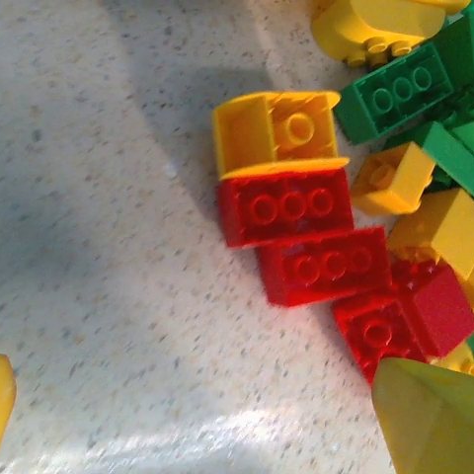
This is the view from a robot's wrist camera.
If the yellow brick near [450, 229] stays put and the red lego near [290, 206] is nudged so they separate, which way is the red lego near [290, 206] nudged, left or right, as the camera sees it?
left
If the red lego near [290, 206] is tapped gently on its left side as the camera sees it, so it shifts a bit, are the yellow brick near [450, 229] and the red lego near [290, 206] further apart or closer together afterwards?
closer together
